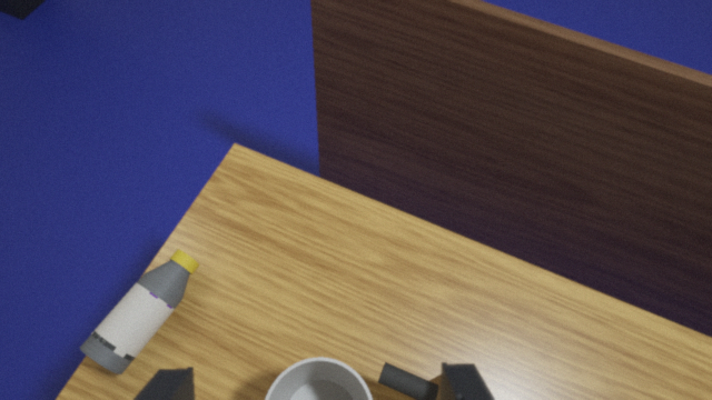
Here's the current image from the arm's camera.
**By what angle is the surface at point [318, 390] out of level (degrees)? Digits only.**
0

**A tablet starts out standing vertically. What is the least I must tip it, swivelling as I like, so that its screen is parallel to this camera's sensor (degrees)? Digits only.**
62

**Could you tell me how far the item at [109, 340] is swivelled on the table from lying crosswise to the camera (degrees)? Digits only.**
59

